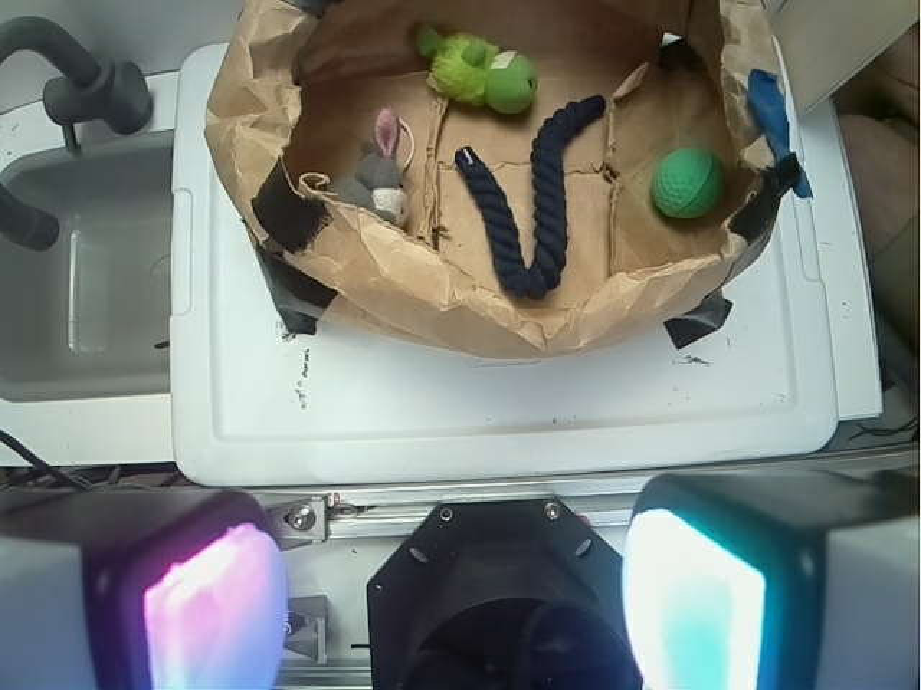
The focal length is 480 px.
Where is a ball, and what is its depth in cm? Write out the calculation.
Position in the image: (690, 181)
Opposite edges: (652, 184), (724, 184)
Span in the image = 724 - 652 = 72 px
Actual span ≈ 3.8 cm
Distance = focal length · actual span / span in the image = 480 · 3.8 / 72 = 25.3 cm
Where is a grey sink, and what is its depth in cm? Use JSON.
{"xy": [87, 288], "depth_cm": 32.3}
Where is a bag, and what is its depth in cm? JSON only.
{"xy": [433, 295], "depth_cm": 16.8}
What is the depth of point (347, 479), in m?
0.276
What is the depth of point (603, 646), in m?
0.189
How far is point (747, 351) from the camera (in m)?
0.277
